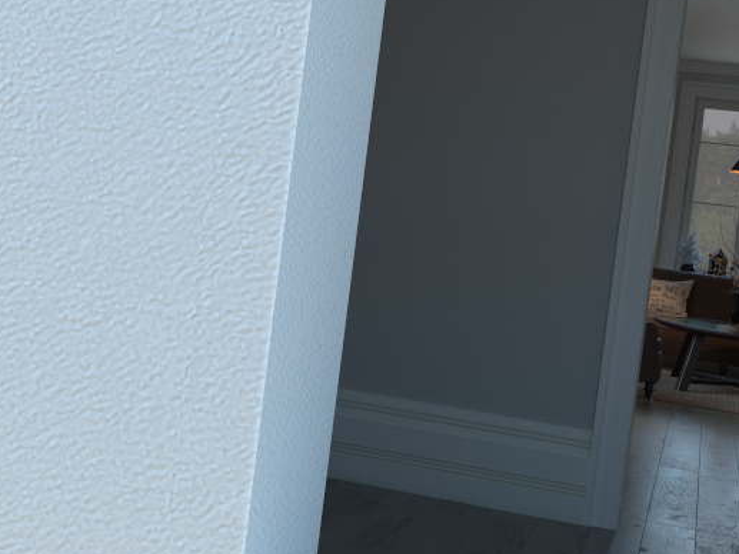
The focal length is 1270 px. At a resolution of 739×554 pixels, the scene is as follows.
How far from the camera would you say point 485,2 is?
4930mm

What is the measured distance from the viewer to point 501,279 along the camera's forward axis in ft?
16.2

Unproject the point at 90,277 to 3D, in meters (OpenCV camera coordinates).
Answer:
(-0.21, 0.00, 0.97)

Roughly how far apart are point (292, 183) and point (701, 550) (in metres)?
4.12

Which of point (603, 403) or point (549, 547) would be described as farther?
point (603, 403)

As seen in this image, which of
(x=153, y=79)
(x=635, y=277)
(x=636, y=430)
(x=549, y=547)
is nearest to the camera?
(x=153, y=79)

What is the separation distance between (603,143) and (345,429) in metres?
1.51

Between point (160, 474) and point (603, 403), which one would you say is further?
point (603, 403)

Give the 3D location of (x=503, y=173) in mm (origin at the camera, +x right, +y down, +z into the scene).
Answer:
(522, -404, 4933)

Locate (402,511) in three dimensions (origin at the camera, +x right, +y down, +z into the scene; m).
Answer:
(0.12, 0.86, 4.70)

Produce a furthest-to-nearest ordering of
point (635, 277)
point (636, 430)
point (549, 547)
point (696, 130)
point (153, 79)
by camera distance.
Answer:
point (696, 130) > point (636, 430) > point (635, 277) > point (549, 547) > point (153, 79)

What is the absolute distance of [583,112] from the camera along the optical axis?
191 inches

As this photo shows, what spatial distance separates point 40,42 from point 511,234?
4.04m

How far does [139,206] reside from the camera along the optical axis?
0.95 m

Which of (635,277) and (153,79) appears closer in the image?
(153,79)

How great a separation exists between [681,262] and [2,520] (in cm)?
1113

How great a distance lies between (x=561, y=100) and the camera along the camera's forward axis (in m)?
4.87

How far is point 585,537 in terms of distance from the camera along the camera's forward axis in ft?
15.3

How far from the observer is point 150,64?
95cm

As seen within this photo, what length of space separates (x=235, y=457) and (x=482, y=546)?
3549 millimetres

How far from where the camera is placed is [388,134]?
5.05m

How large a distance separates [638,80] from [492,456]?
5.03 feet

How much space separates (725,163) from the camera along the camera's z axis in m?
11.7
